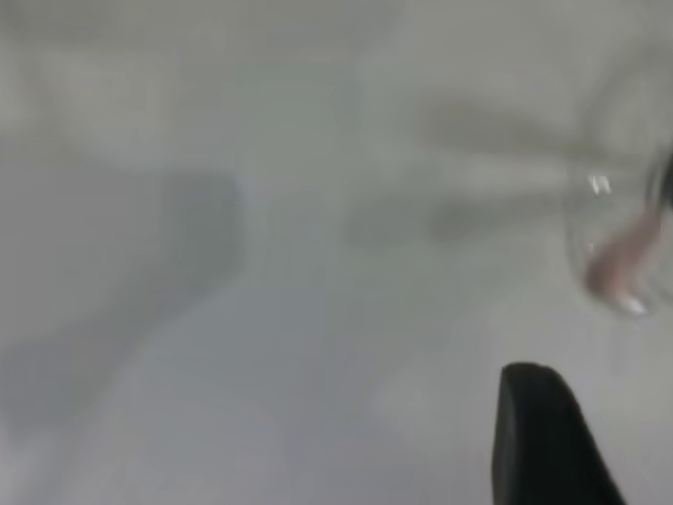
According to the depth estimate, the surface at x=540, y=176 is 0.271 m from the camera.
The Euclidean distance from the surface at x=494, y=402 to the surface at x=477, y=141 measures 0.088 m.
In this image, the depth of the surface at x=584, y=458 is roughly 0.097 m.
